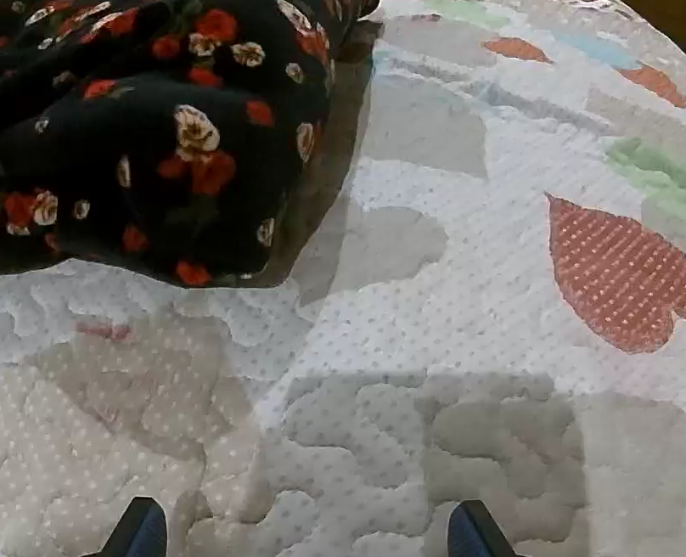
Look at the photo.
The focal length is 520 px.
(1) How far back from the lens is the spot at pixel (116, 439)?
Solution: 14.2 centimetres.
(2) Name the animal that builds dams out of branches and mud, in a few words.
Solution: The beaver
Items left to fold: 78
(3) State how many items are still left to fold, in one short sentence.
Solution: There are 78 items left to fold.
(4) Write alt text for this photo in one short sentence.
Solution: A dark flowered cloth lies on a pale quilt decorated with colourful patches, with two gripper tips at the bottom edge.
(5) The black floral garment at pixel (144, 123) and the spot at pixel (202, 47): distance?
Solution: 3.9 centimetres.
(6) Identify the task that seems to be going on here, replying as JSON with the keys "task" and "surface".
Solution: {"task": "handling or folding a piece of fabric", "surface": "quilted bedspread"}
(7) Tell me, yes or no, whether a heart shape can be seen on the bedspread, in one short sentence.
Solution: Yes, there is a heart shape on the bedspread.
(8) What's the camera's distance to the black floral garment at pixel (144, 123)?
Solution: 14.0 centimetres.
